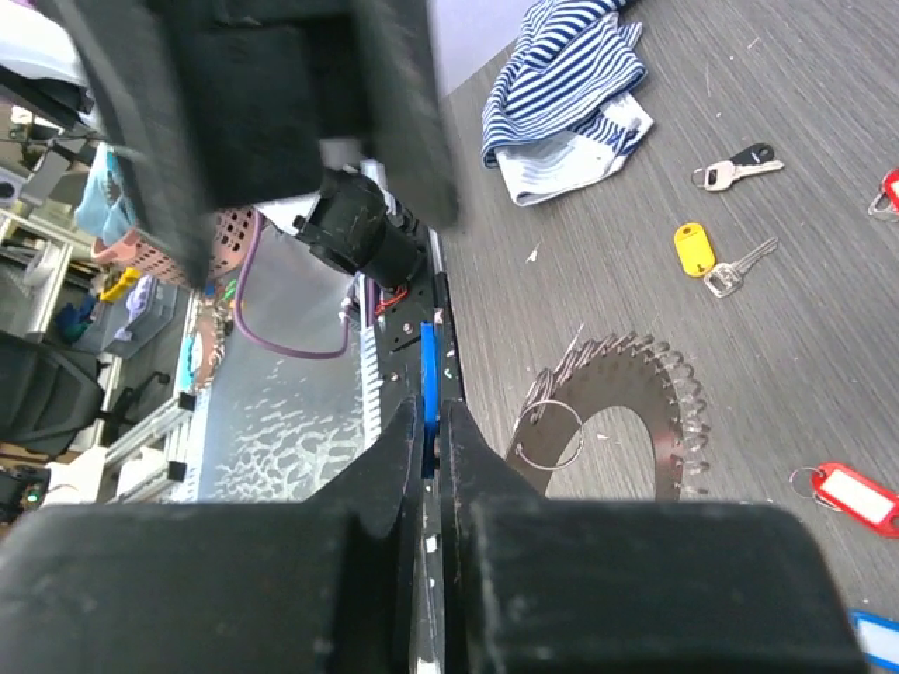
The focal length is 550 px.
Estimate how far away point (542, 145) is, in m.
0.534
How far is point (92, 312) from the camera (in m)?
3.689
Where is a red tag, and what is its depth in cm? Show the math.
Pixel: (844, 487)
Opposite edges: (849, 514), (869, 480)
Span in the image = √((869 - 849)² + (514 - 480)²) = 39 px
True span ≈ 2.1 cm
Depth = focal length · true span / span in the image = 550 · 2.1 / 39 = 29.6 cm
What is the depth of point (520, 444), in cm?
45.0
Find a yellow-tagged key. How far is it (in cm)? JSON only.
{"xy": [691, 242], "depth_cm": 41.3}
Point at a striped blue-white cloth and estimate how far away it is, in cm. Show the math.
Pixel: (563, 120)
Opposite edges: (486, 103), (637, 103)
Span in the image = 637 - 486 = 151 px
True span ≈ 15.0 cm
Depth = focal length · true span / span in the image = 550 · 15.0 / 151 = 54.6 cm
